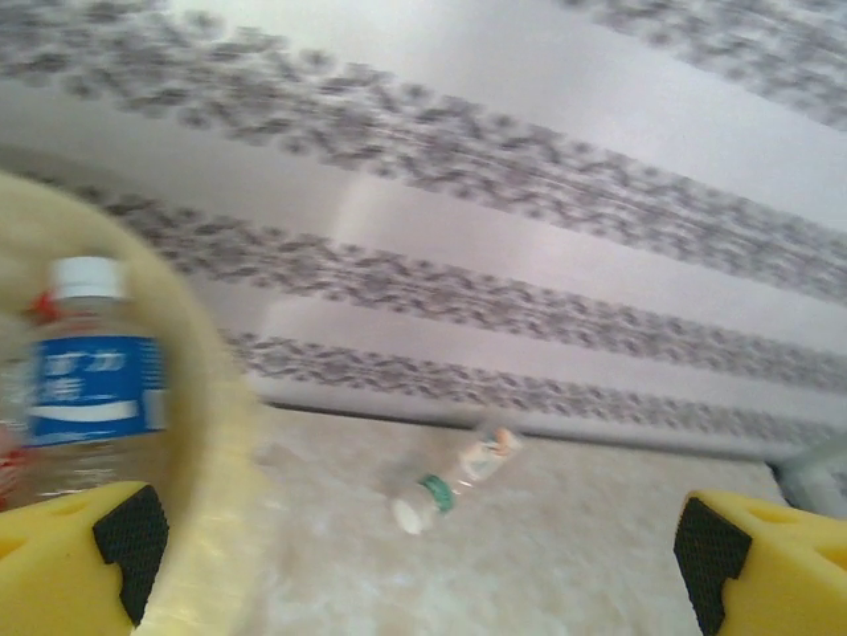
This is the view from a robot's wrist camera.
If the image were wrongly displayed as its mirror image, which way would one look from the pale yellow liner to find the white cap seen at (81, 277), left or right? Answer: right
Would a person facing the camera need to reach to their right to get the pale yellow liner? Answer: yes
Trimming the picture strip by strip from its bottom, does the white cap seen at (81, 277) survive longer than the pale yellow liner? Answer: yes
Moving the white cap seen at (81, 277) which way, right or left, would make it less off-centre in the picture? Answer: right
